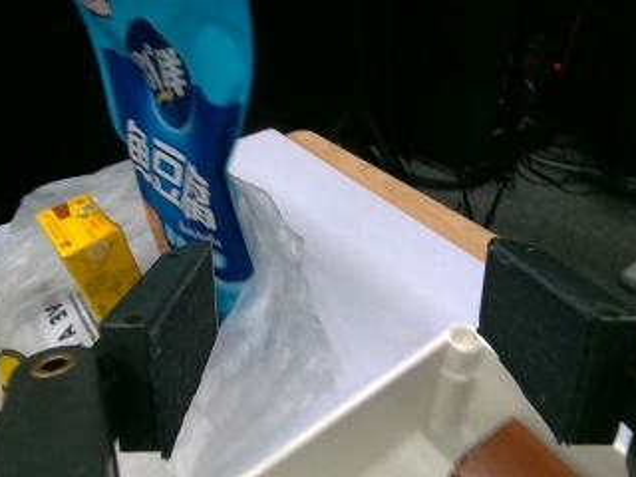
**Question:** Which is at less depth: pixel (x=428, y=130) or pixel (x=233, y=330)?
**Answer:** pixel (x=233, y=330)

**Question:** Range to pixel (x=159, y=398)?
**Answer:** 6.9 centimetres

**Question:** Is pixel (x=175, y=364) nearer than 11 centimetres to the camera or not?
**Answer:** yes

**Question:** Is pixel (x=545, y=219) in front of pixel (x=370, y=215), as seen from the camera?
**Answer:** no

